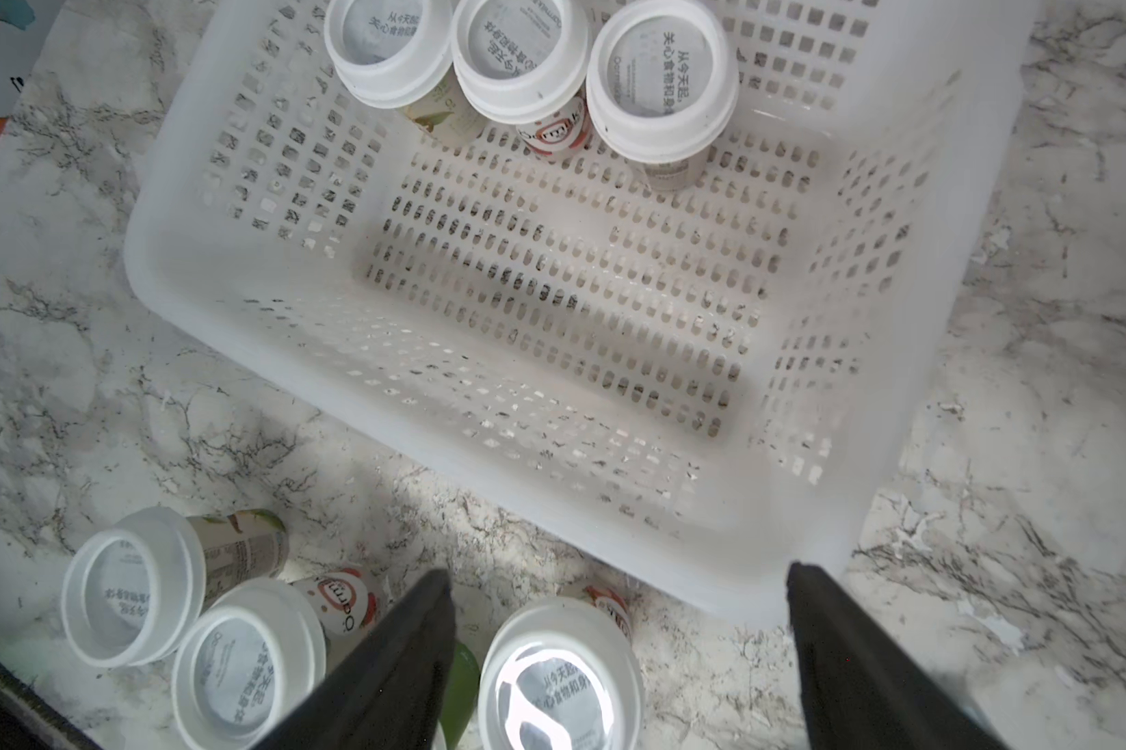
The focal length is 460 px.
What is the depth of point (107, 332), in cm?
35.4
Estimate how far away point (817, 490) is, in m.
0.167
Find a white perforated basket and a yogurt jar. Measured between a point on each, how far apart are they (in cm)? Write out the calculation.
White perforated basket: at (650, 364), depth ≈ 27.8 cm
Yogurt jar: at (664, 73), depth ≈ 20.9 cm
Gap across the image ≈ 12.7 cm
Depth gap = 27.8 - 20.9 = 6.9 cm
Straight-line distance = √(gap across the image² + depth gap²) = √(12.7² + 6.9²) = 14.5 cm
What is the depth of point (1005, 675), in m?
0.227
